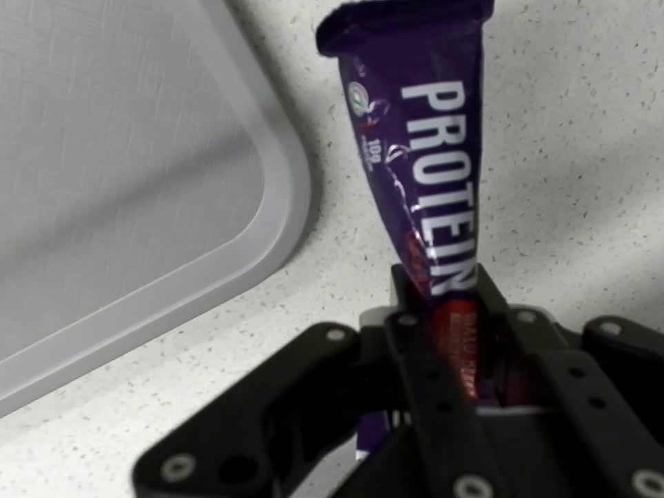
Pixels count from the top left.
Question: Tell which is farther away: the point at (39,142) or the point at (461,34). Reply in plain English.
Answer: My answer is the point at (39,142).

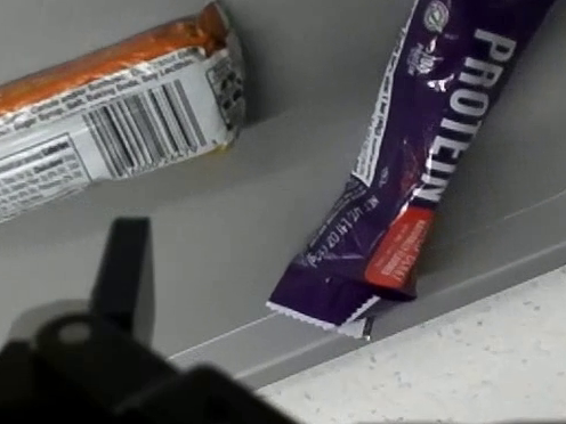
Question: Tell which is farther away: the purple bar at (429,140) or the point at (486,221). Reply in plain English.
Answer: My answer is the point at (486,221).

